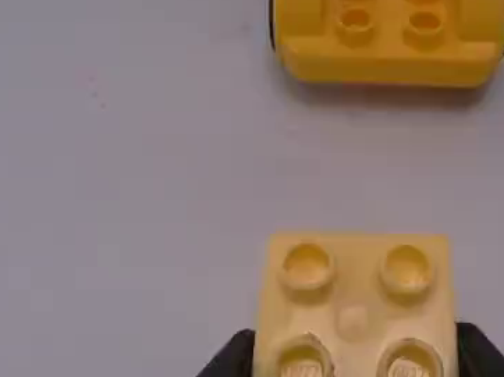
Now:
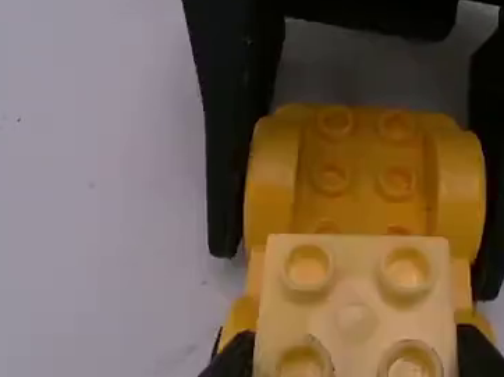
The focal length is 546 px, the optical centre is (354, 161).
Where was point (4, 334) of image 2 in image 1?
[104, 31]
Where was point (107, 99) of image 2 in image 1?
out of view
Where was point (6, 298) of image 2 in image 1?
[102, 11]
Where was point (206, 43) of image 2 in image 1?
moved
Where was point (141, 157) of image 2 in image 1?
out of view
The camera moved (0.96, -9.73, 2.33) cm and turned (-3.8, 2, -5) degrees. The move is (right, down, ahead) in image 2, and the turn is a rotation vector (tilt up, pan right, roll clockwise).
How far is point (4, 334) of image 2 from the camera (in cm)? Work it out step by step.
Same point in image 1: (104, 31)
Lens distortion: small
Without the rotation = (104, 31) rotated by (3.8, -2, 5) degrees = (90, -34)
Disparity in y = -34 - 334 = -368 px
Pixels from centre = -34 - 161 = -195 px
Depth = (focal length × move down - pixels from centre × move ahead) / disparity = (546 × (-9.73) - (-195) × 2.33) / (-368) = (-5312.58 - (-454.35)) / (-368) = -4858.23 / (-368) = 13.2 cm
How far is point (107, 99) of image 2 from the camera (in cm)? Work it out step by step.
Same point in image 1: out of view, so can't triangulate
Estimated depth ≈ 16.7 cm
